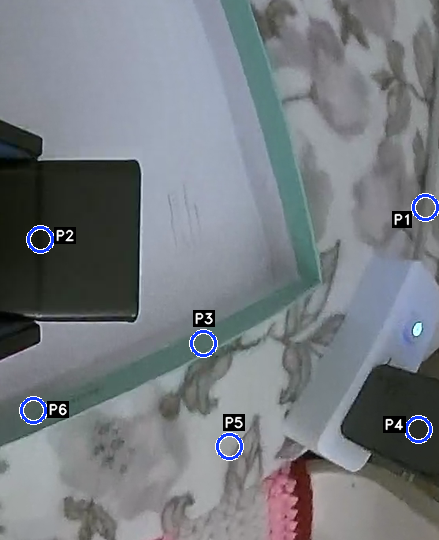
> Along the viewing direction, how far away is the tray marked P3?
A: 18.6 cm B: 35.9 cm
A
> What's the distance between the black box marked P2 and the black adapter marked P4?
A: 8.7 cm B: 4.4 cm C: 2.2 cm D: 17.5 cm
D
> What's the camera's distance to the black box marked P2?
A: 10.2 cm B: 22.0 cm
A
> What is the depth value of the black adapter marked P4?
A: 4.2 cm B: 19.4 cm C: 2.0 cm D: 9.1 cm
B
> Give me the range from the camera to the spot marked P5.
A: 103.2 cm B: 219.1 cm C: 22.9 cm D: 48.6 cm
C
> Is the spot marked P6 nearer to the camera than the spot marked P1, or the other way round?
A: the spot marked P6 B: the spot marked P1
A
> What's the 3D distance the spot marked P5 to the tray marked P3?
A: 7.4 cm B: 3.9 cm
A
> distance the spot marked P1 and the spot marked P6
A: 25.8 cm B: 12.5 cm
A
